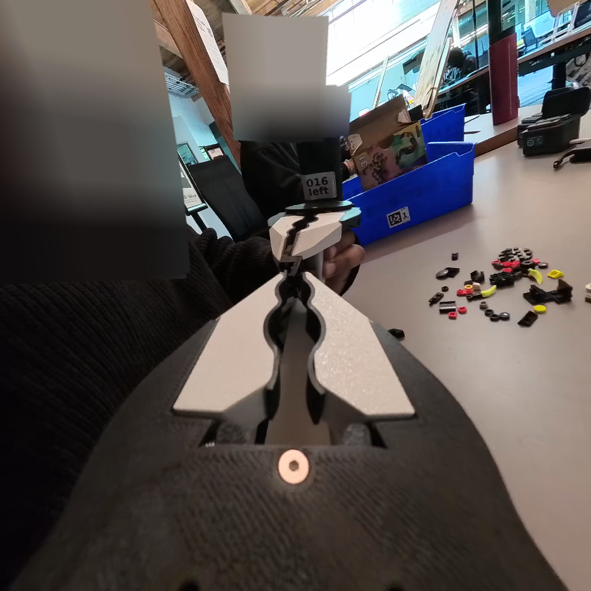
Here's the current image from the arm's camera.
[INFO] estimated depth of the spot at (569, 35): 1696 mm
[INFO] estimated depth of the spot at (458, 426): 61 mm
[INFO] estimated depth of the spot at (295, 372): 304 mm
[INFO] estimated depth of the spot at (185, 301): 302 mm
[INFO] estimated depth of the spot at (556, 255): 276 mm
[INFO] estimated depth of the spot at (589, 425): 154 mm
